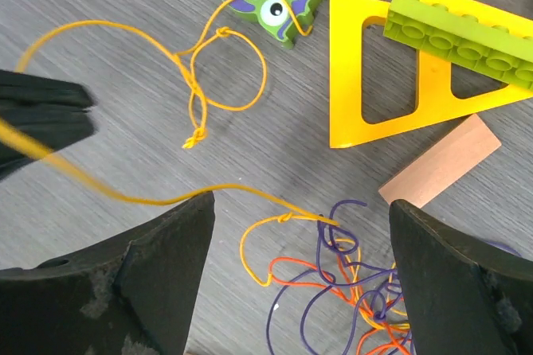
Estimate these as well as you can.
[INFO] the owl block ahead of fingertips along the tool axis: 5.1 in
